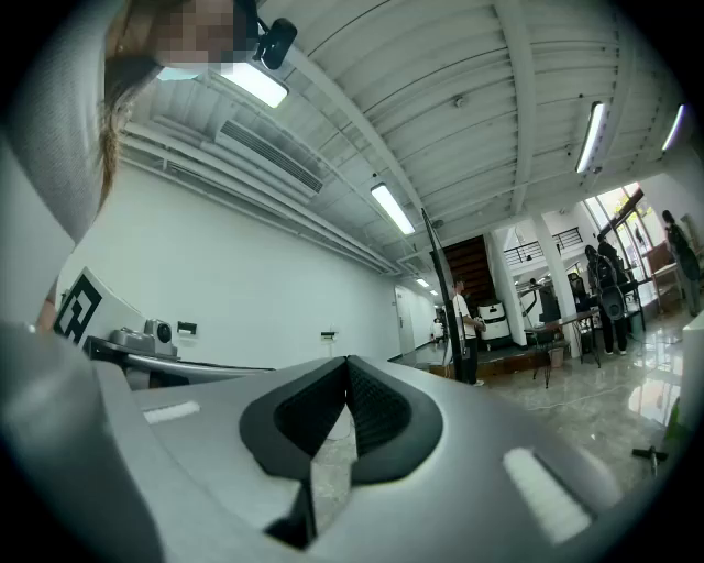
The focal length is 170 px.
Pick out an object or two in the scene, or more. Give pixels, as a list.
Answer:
- whiteboard (443, 286)

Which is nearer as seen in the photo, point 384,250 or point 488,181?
point 488,181

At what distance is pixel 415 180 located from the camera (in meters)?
1.870

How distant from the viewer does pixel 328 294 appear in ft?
8.085

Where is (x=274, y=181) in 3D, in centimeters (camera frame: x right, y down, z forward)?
(-78.8, -100.1, 153.1)

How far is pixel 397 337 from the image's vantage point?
3825 mm

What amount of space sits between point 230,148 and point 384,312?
3.766 meters

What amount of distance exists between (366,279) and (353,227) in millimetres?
1182

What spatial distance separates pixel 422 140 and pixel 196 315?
2751mm

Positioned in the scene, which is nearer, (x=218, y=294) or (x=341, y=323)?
(x=218, y=294)

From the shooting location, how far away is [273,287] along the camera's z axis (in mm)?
1807

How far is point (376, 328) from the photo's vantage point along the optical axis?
323.2 cm

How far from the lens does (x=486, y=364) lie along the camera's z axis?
1981 mm

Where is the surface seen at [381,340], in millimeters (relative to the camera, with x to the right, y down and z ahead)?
(667, 1321, 3225)

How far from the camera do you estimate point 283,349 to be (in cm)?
168.0

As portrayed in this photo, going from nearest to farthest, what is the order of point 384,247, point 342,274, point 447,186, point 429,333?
point 447,186 < point 342,274 < point 384,247 < point 429,333

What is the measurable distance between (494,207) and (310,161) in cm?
309.7

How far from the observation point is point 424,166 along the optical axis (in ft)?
5.449
